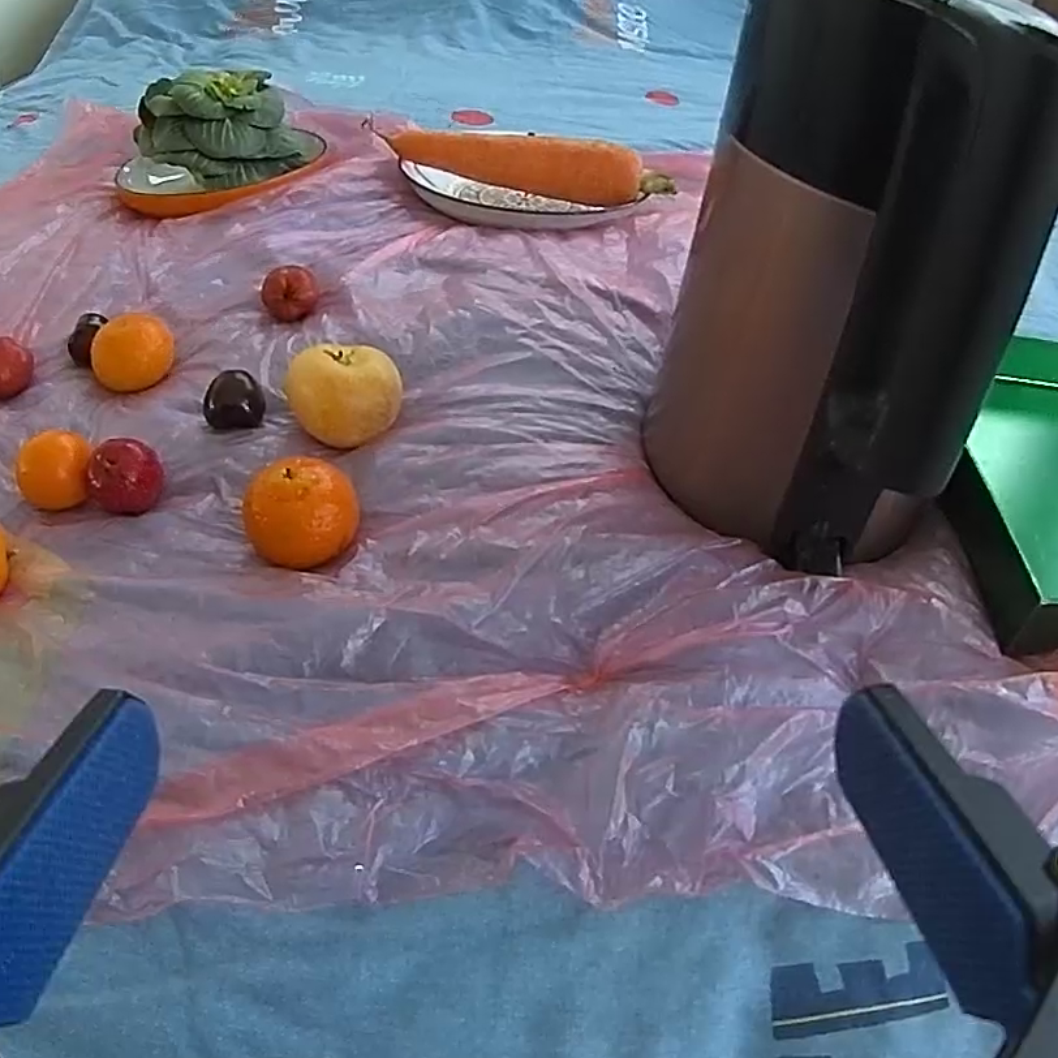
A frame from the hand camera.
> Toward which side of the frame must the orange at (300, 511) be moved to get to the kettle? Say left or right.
right
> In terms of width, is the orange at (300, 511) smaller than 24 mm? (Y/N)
N.
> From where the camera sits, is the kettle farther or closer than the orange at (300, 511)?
closer
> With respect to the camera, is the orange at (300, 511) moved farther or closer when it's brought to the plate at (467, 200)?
farther
